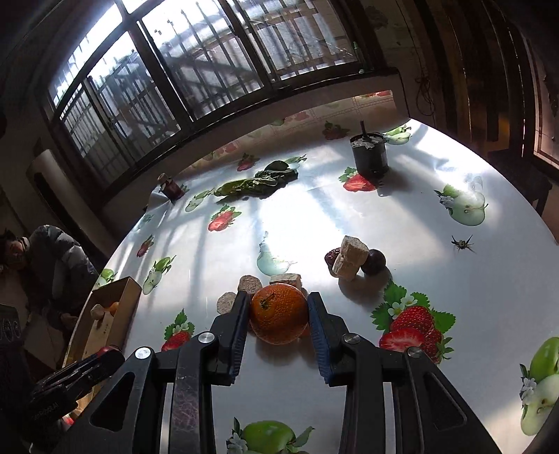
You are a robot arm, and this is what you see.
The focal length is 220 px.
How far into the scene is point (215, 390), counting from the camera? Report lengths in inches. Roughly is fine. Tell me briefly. Point (215, 390) sits about 7 inches away.
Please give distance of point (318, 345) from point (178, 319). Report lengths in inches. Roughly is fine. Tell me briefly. About 10 inches.
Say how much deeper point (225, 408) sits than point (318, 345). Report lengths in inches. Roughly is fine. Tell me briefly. Estimated 3 inches.
